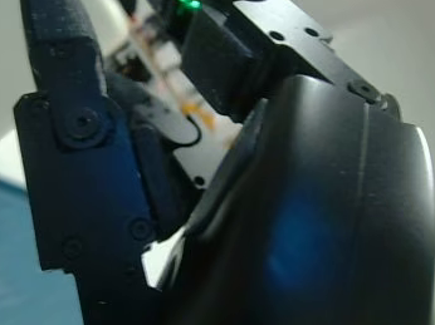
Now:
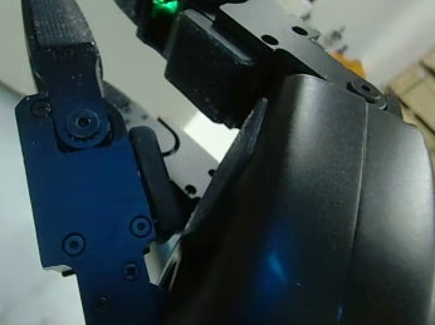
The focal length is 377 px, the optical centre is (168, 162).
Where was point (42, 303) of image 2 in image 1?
out of view
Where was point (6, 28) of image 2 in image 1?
out of view
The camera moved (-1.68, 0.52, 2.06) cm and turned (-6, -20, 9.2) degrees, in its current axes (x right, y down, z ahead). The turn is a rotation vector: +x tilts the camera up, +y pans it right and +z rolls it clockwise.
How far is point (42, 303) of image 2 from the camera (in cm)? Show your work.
Same point in image 1: out of view, so can't triangulate
Depth ~ 17.4 cm
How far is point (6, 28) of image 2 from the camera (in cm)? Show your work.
Same point in image 1: out of view, so can't triangulate
Depth ~ 23.2 cm
